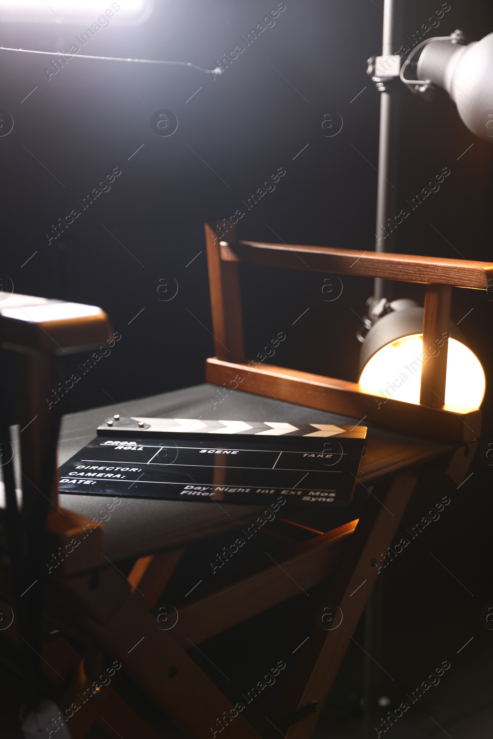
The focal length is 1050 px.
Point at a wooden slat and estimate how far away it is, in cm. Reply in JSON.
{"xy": [345, 399], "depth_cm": 123.0}
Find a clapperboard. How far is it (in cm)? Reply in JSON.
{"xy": [218, 462], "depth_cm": 106.8}
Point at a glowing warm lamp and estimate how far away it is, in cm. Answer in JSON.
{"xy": [406, 373], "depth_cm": 122.0}
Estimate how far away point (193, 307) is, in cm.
158.9
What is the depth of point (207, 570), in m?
1.627
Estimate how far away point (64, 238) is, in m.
1.401
